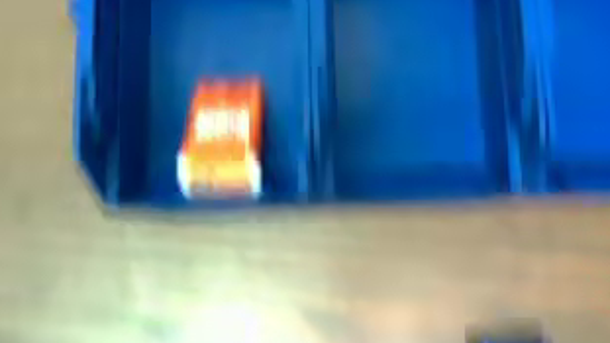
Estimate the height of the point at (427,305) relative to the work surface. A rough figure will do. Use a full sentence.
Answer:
The point at (427,305) is 0 cm above the work surface.
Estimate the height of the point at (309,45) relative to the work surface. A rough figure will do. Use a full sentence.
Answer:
Relative to the work surface, the height of the point at (309,45) is 9 cm.
